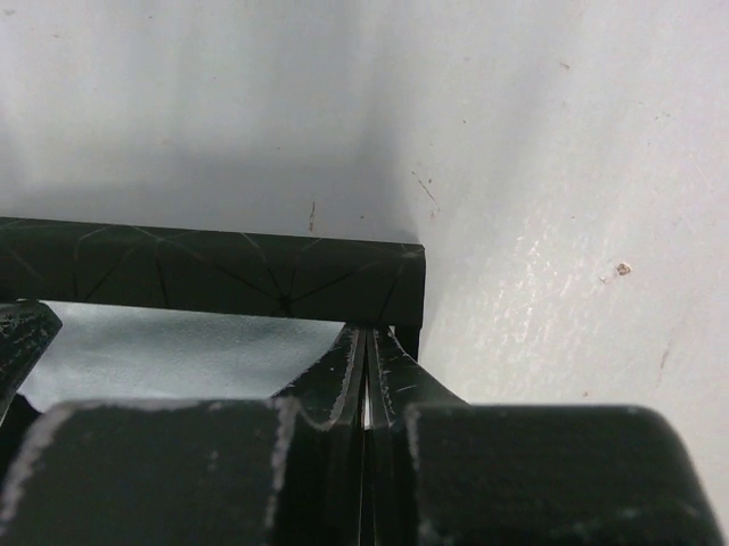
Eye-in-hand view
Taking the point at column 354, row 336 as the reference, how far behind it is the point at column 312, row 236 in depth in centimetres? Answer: 2.9
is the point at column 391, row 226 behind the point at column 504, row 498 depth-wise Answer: yep
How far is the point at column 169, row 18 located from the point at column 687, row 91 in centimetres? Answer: 15.9
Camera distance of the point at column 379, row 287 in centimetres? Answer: 12.4
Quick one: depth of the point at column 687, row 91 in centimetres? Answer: 13.1
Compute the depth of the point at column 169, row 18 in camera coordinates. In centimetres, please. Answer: 13.7
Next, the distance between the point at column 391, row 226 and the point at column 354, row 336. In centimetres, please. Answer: 4.4
